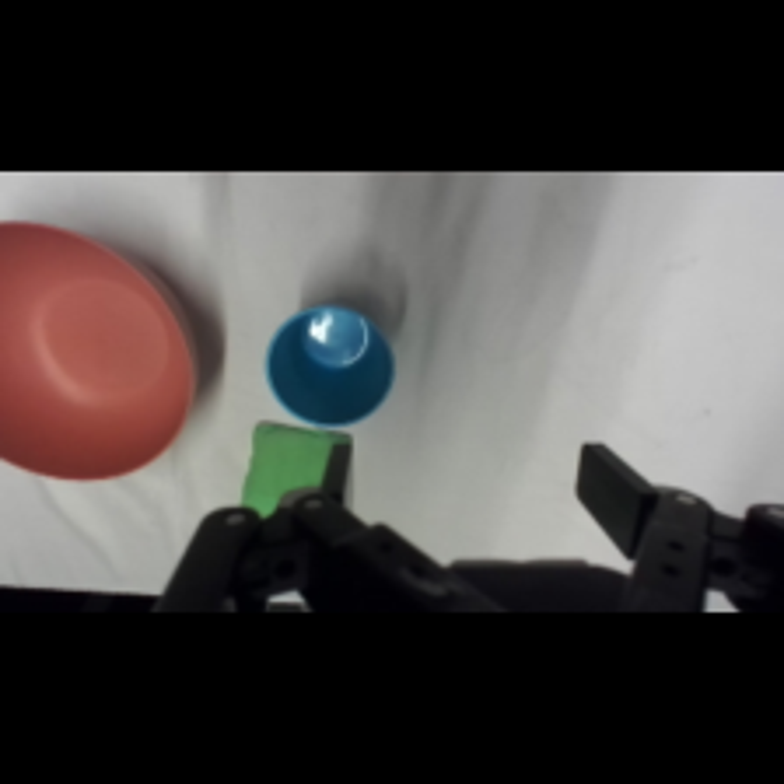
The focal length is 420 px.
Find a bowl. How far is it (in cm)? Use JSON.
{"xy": [89, 372], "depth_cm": 32.8}
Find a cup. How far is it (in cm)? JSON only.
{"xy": [330, 365], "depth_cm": 34.1}
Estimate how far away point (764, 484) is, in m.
0.42
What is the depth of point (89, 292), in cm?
30.8
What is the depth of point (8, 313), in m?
0.30
